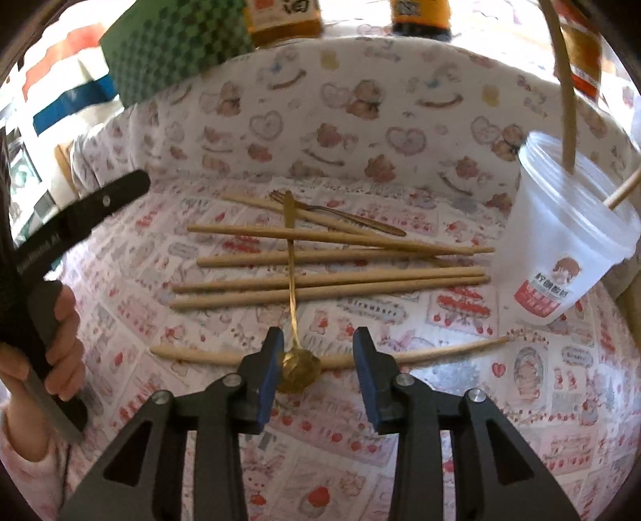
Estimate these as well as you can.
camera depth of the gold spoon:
112 millimetres.
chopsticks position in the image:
329,281
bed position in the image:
No bed visible.
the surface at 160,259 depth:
204 millimetres.
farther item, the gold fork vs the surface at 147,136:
The surface at 147,136.
